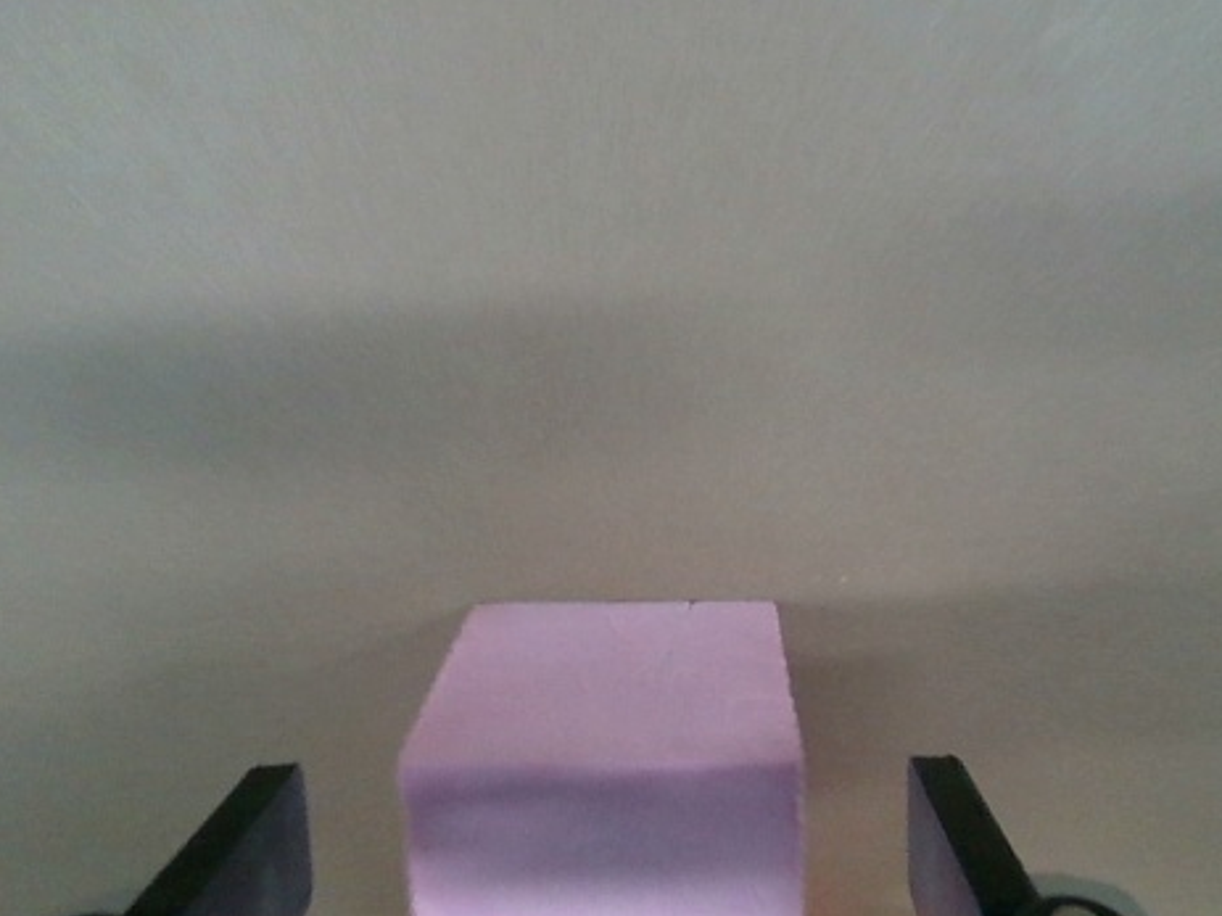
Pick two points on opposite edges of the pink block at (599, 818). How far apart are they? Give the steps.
Actual size: about 5.7 cm
Opposite edges: (408, 822), (798, 815)
Apparent size = sqrt((798 - 408)^2 + (822 - 815)^2) = 390 px
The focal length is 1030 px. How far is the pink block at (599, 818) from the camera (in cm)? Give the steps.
Depth = focal length * actual size / apparent size = 1030 * 5.7 / 390 = 15.1 cm
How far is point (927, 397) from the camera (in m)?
0.202
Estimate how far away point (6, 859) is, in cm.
23.6
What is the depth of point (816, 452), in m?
0.205
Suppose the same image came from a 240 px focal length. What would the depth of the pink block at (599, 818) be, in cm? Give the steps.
Depth = focal length * actual size / apparent size = 240 * 5.7 / 390 = 3.5 cm
